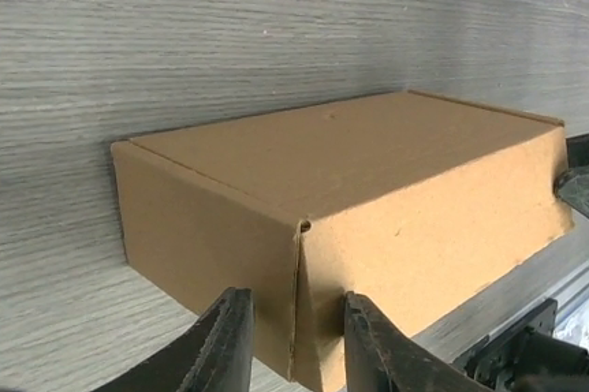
(1) How far is the box seen at column 406, row 198 from where the fingertips are?
Solution: 1.8 in.
